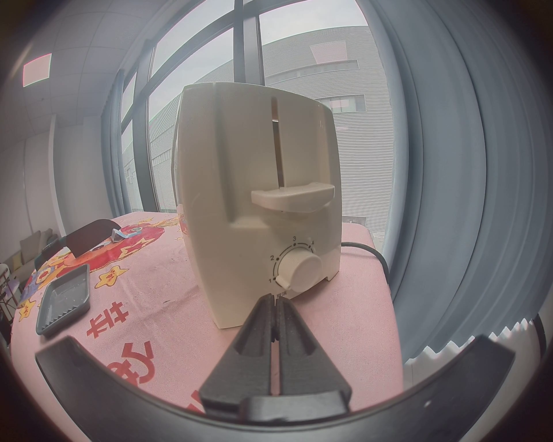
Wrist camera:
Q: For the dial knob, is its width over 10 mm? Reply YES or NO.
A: YES.
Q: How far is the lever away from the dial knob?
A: approx 48 mm
